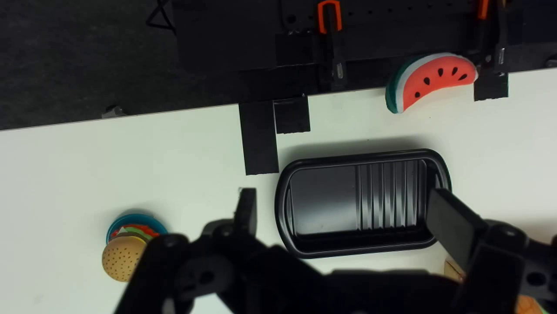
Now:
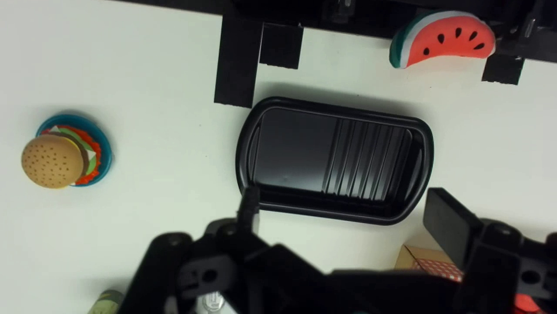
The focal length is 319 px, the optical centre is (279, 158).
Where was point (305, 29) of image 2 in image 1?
[309, 97]
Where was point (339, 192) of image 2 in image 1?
[373, 227]
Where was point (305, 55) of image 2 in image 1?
[314, 118]
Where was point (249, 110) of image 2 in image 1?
[277, 175]
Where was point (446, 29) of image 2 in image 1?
[429, 73]
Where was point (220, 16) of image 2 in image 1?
[236, 104]
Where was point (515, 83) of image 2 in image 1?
[505, 95]
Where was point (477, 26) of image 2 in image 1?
[456, 62]
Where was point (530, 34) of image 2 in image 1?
[503, 60]
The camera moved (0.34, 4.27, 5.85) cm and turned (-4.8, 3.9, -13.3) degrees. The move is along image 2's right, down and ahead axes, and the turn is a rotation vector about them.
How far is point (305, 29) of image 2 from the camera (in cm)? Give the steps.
Match in image 1: (309, 97)
Lens distortion: small
Corrected for the turn = (309, 97) rotated by (4.8, -3.9, 13.3) degrees = (304, 76)
Shift in y = 76 - 29 = 47 px
Pixels from centre = 76 - 158 = -82 px
Depth = (focal length · move down - pixels from centre · move ahead) / shift = (319 · 4.27 - (-82) · 5.85) / 47 = (1362.13 - (-479.7)) / 47 = 1841.83 / 47 = 39.2 cm
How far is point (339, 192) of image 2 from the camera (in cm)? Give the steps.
Match in image 1: (373, 227)
Lens distortion: small
Corrected for the turn = (373, 227) rotated by (4.8, -3.9, 13.3) degrees = (334, 215)
Shift in y = 215 - 192 = 23 px
Pixels from centre = 215 - 158 = 57 px
Depth = (focal length · move down - pixels from centre · move ahead) / shift = (319 · 4.27 - 57 · 5.85) / 23 = (1362.13 - 333.45) / 23 = 1028.68 / 23 = 44.7 cm
